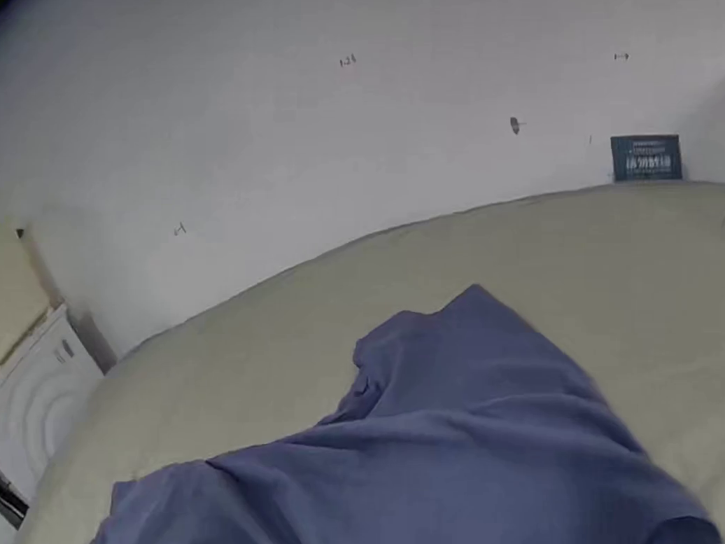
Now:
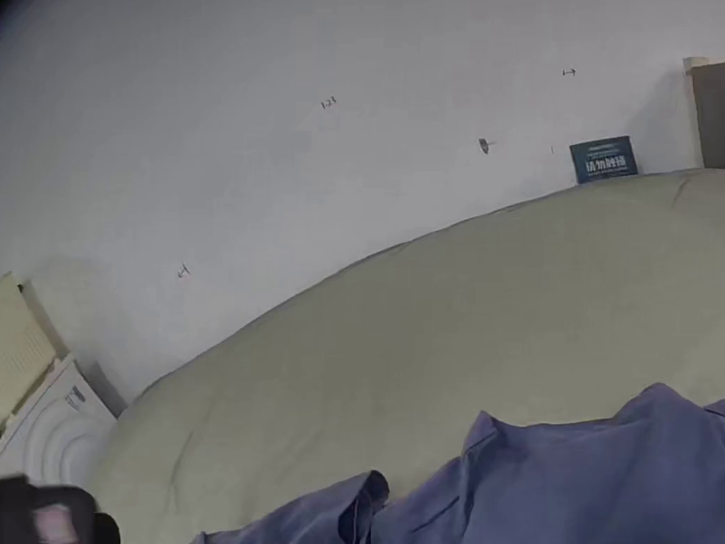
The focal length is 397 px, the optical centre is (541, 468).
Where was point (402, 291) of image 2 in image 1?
[391, 293]
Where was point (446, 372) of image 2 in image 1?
hidden
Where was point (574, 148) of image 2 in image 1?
[615, 141]
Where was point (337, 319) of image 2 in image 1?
[318, 316]
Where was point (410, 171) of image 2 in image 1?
[430, 145]
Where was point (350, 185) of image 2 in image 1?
[364, 153]
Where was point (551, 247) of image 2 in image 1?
[569, 264]
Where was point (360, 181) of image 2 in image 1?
[375, 150]
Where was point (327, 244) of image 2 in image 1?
[333, 215]
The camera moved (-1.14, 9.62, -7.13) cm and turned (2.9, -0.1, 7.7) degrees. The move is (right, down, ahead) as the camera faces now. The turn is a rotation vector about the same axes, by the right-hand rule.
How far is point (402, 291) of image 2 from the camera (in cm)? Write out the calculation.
Match in image 1: (391, 293)
Lens distortion: too large to triangulate
Estimated depth ~ 56.7 cm
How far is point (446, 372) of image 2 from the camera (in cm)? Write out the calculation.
Match in image 1: hidden, so can't triangulate
Estimated depth ~ 36.3 cm
